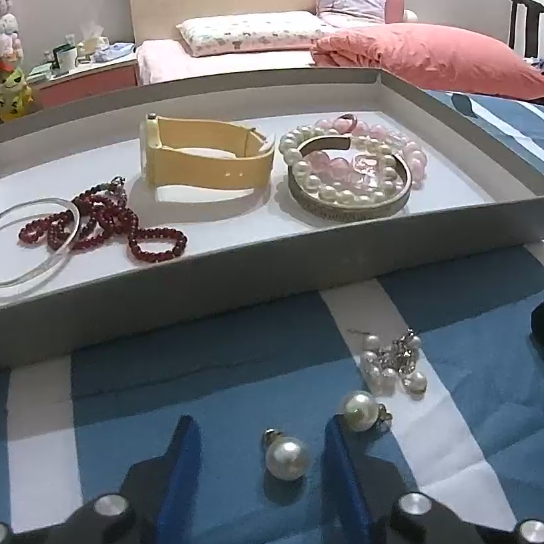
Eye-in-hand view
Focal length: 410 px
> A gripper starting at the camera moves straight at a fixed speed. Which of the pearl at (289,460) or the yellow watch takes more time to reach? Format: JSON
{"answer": "the yellow watch"}
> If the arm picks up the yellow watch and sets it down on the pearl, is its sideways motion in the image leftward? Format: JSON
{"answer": "no"}
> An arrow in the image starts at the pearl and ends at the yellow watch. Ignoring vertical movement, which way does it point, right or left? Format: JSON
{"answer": "left"}
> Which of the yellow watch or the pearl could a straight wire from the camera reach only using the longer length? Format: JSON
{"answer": "the yellow watch"}
